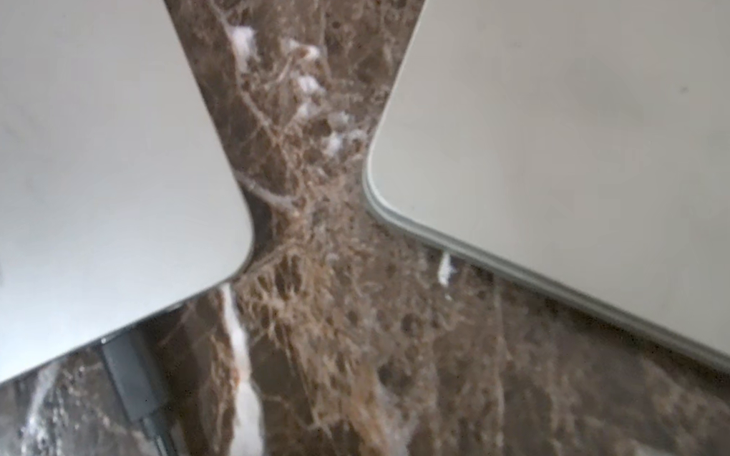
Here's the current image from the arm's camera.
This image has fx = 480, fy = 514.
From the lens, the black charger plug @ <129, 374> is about 9cm away.
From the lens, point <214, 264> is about 9cm away.
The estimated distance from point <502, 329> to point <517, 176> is 3cm.
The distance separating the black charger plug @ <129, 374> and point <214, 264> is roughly 3cm.
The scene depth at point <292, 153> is 11cm.
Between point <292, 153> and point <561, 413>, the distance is 8cm.
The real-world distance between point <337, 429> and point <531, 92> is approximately 8cm.
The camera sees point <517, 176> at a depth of 11cm.
